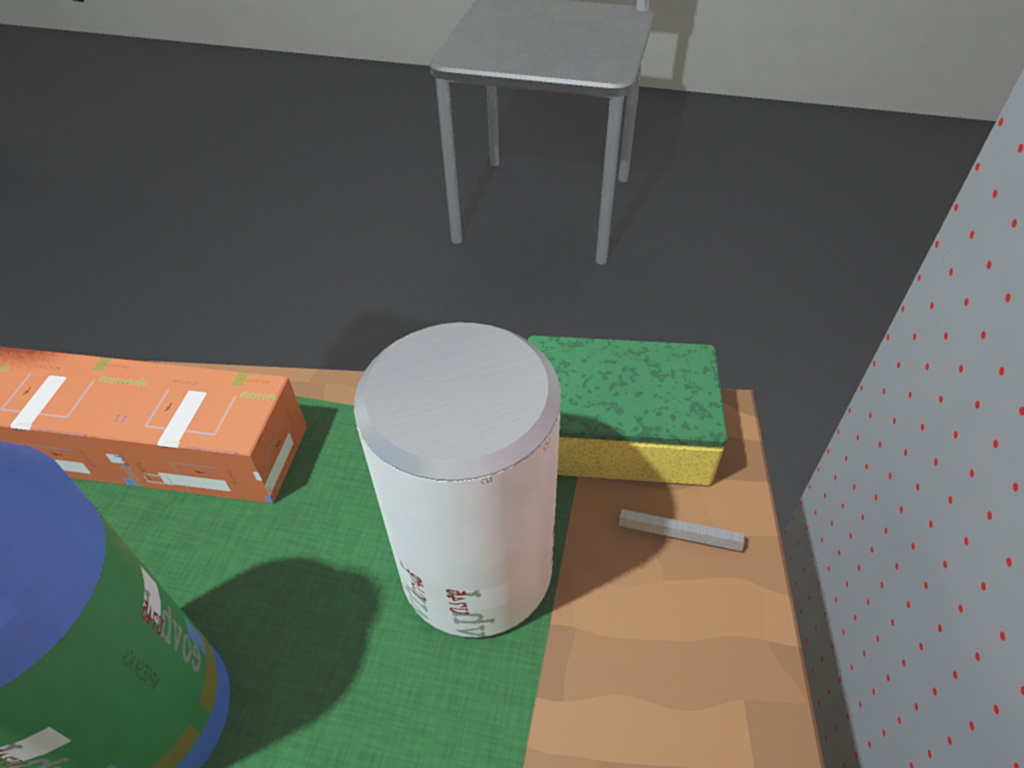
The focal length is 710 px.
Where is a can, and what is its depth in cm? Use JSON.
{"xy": [465, 471], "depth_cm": 20.7}
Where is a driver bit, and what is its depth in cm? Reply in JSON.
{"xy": [681, 530], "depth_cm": 32.0}
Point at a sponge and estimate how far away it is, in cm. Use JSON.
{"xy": [637, 409], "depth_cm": 32.8}
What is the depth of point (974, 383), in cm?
28.3
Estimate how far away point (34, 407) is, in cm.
33.2
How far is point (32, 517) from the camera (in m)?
0.176
